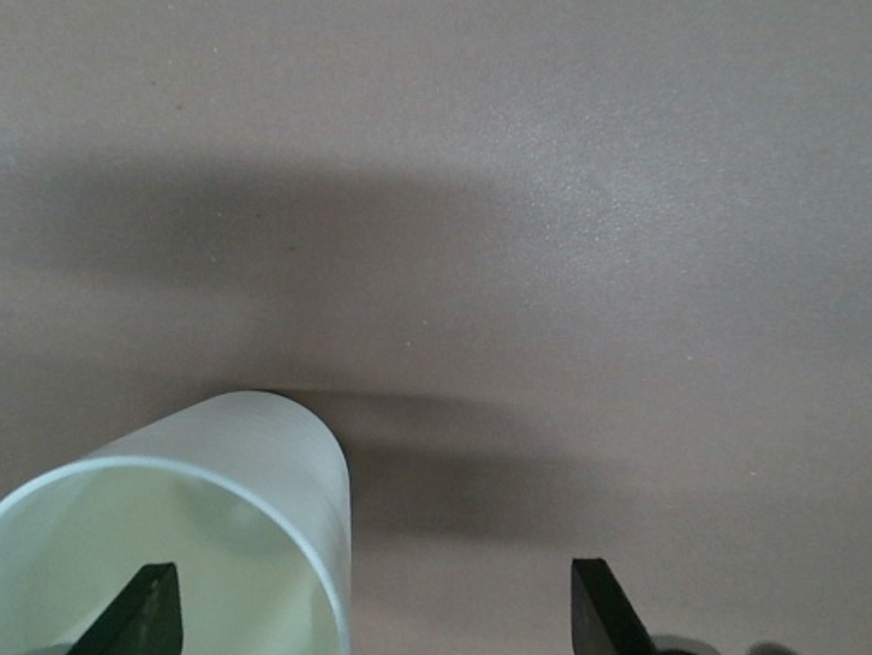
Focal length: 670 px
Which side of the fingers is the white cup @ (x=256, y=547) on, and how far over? 3.8 cm to the left
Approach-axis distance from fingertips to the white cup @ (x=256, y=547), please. about 3.7 cm
